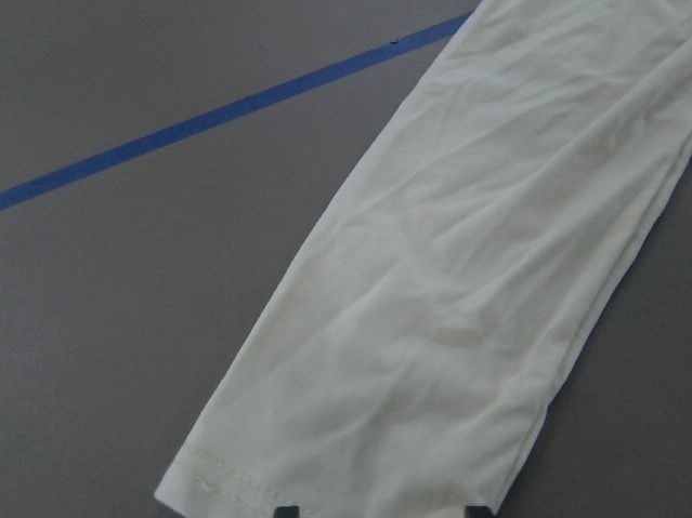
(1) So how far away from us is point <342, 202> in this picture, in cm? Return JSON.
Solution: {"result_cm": 21.2}
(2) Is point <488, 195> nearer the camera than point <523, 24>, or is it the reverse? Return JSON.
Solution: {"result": "point <488, 195>"}
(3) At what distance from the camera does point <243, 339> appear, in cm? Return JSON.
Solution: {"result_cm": 19.3}
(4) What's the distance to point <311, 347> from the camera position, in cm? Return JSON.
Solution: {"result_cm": 18.7}
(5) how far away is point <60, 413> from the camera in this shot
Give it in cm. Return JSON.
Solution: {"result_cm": 18.5}
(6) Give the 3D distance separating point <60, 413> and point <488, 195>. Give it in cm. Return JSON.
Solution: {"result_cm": 18.7}
